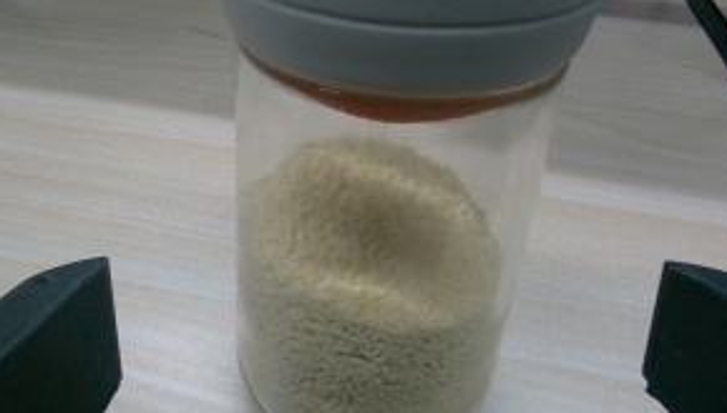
Question: Find the distance between the spot at pixel (x=436, y=305) and the camera. Tell me briefly.
Answer: I'd say 81 millimeters.

Question: Report the depth value at the spot at pixel (x=657, y=31). Tell me briefly.
Answer: It's about 295 millimeters away.

Question: Work out how far the spot at pixel (x=172, y=74) is from the camera's viewpoint. Tell me briefly.
Answer: Maybe 229 millimeters.

Question: Where along the depth axis is the spot at pixel (x=599, y=230), counting from the camera? Tell me briefly.
Answer: The depth is 168 millimeters.

Question: In this picture, how far from the camera is the spot at pixel (x=438, y=376)? Tell me briefly.
Answer: 89 millimeters, roughly.

Question: Is it the case that the spot at pixel (x=647, y=112) is closer to the camera than the spot at pixel (x=401, y=66)?
Answer: No

Question: So how far is the spot at pixel (x=172, y=74) from the spot at pixel (x=647, y=112)? Tell me briefly.
Answer: Estimated: 194 millimeters.

